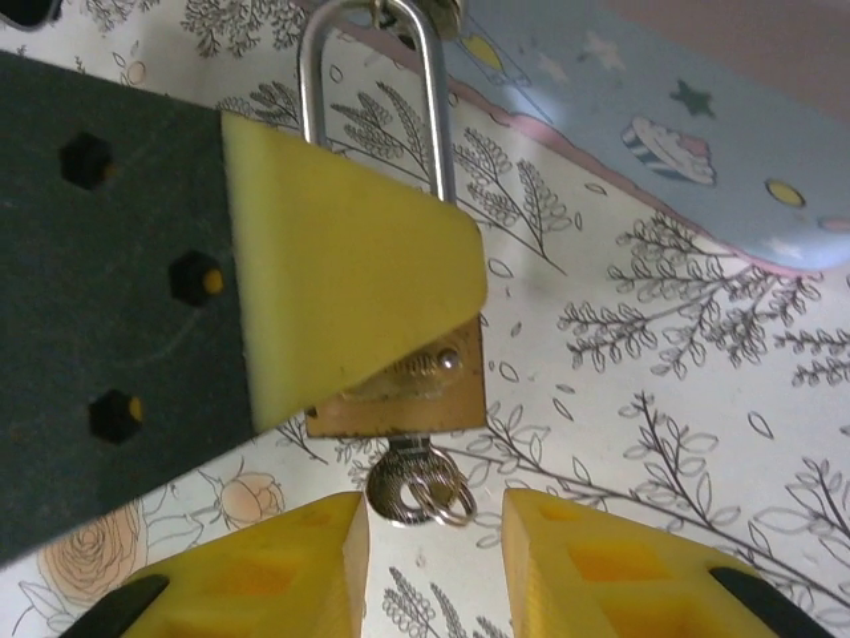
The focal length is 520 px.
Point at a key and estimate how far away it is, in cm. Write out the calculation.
Location: (417, 484)
Edge pixels: (367, 479), (465, 481)
Apparent span = sqrt((465 - 367)^2 + (481 - 479)^2) = 98 px
Actual span: about 1.7 cm
Depth = focal length * actual span / apparent span = 520 * 1.7 / 98 = 9.0 cm
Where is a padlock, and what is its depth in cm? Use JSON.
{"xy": [423, 388], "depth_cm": 8.2}
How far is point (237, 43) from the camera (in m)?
0.150
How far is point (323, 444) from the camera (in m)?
0.129
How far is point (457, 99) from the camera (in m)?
0.127
